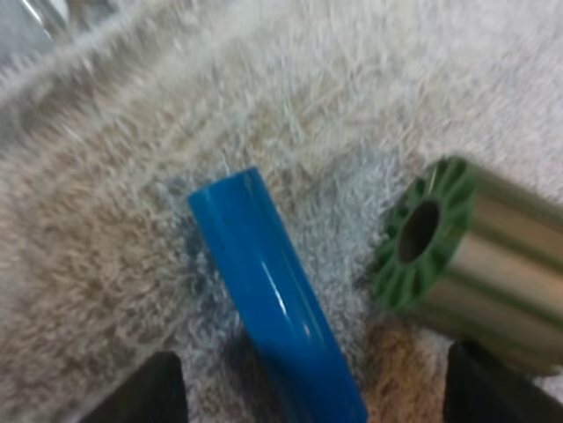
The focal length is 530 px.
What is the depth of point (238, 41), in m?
0.13
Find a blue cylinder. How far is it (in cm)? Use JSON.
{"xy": [237, 218], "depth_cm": 11.7}
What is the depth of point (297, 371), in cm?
11.7
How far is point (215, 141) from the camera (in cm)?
13.1
